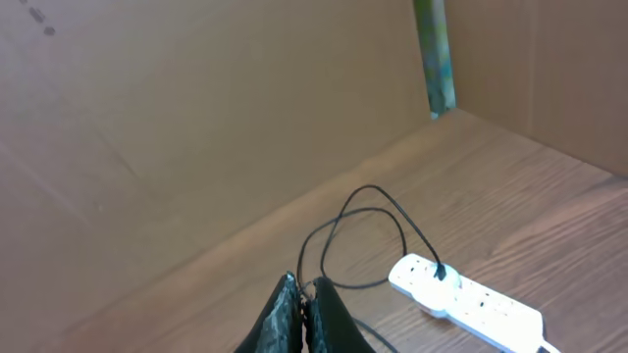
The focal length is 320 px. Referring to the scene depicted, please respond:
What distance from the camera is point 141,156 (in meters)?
0.63

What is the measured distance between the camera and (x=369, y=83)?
724 millimetres

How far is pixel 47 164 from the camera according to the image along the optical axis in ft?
1.90

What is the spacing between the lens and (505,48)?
1.950 feet

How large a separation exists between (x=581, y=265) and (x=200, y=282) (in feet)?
2.26

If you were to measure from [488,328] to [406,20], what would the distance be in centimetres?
60.1

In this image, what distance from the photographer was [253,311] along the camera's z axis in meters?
0.60

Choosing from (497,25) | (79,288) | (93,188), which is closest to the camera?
(497,25)

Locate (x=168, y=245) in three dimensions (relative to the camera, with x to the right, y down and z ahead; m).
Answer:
(-0.332, 0.164, 0.738)

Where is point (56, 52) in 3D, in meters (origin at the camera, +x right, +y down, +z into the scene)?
(-0.410, -0.198, 0.508)

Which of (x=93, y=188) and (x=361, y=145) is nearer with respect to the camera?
(x=93, y=188)

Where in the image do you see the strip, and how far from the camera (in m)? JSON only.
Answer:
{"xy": [471, 300], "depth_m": 0.435}

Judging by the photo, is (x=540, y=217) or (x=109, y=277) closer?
(x=540, y=217)

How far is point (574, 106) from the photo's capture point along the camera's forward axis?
1.749 ft

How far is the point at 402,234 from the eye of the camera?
0.60 metres

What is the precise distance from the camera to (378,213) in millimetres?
662

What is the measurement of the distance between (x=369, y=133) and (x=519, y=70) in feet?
1.08

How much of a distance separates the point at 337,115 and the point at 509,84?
355 millimetres
